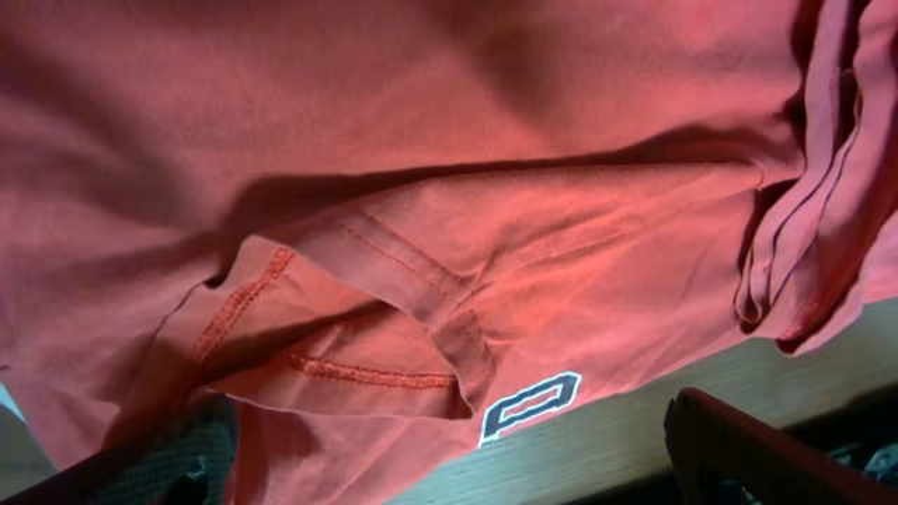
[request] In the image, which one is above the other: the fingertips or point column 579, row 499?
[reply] the fingertips
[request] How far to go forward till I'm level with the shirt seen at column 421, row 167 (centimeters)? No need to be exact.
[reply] 5 cm
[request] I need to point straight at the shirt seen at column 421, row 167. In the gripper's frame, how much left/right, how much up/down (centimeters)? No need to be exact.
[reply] left: 1 cm, up: 4 cm
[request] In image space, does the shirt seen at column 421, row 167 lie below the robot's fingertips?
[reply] no
